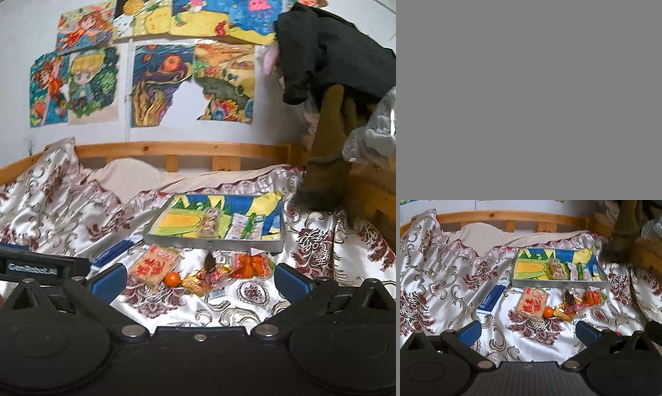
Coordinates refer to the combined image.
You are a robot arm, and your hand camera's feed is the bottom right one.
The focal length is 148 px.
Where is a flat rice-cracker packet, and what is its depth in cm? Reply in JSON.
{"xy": [532, 303], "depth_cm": 41.9}
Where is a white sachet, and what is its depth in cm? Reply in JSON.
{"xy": [574, 272], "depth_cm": 56.3}
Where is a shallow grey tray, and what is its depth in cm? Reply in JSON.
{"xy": [559, 284], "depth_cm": 49.7}
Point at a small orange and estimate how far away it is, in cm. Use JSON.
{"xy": [548, 312], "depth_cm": 41.1}
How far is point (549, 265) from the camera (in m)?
0.626
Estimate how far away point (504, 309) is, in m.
0.404
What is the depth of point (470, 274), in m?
0.545
